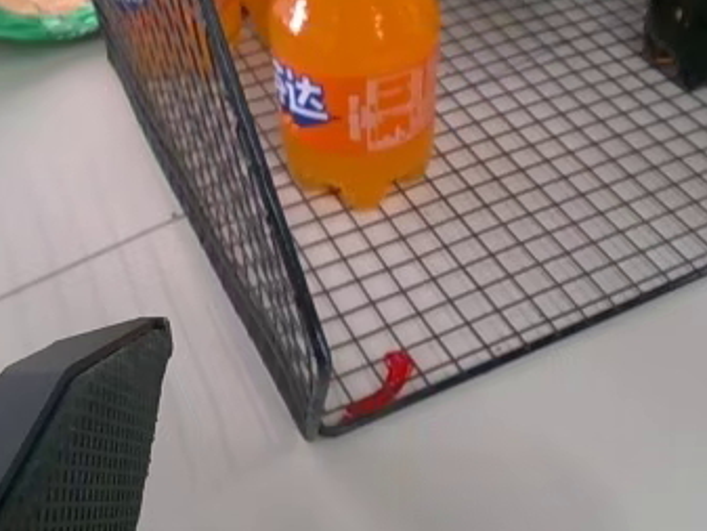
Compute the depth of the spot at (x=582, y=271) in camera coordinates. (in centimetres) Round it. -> around 30 centimetres
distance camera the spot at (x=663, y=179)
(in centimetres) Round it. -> around 33 centimetres
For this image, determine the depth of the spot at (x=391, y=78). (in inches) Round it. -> around 12 inches
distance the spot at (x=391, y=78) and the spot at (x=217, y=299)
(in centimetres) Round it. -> around 10 centimetres
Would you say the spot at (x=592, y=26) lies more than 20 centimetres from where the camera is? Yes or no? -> yes
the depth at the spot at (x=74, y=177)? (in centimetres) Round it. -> around 35 centimetres
